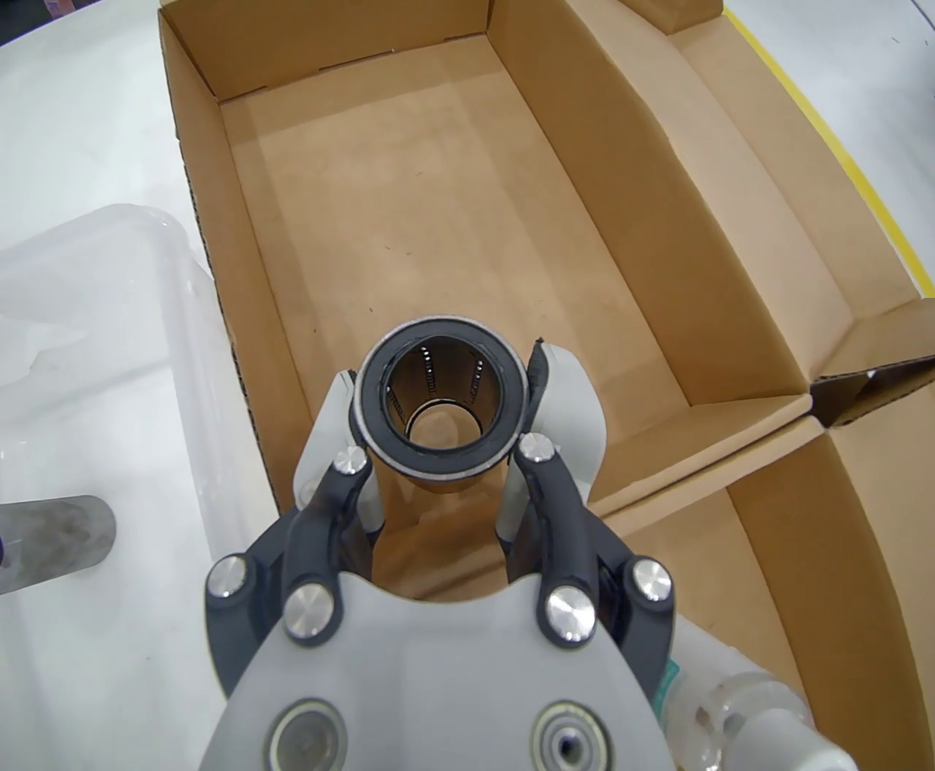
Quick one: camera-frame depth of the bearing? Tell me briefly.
It's about 10.5 centimeters away.
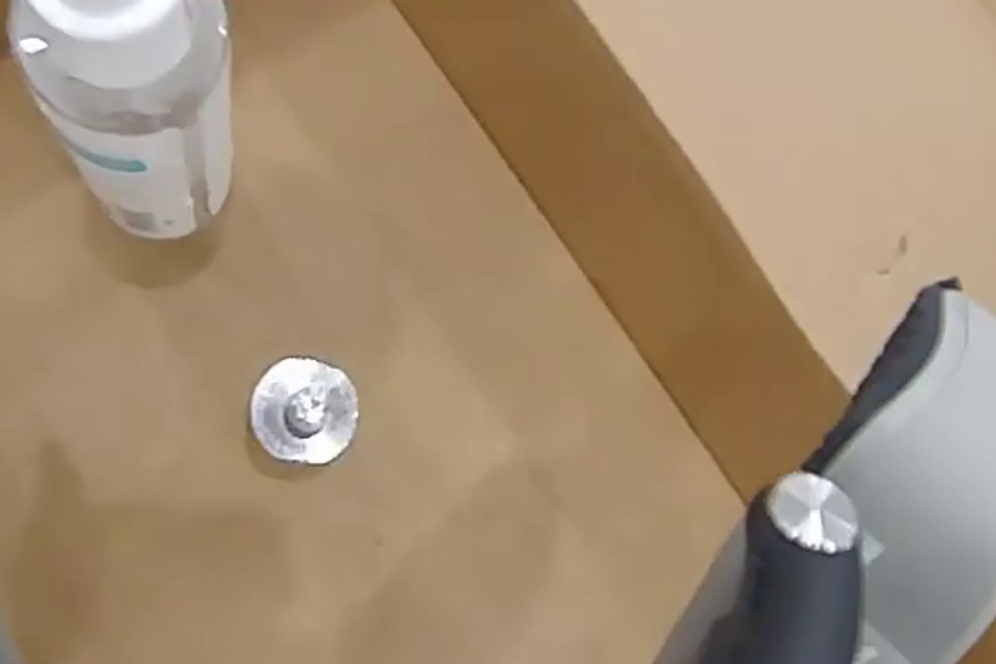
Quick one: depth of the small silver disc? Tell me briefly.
It's about 23.3 centimeters away.
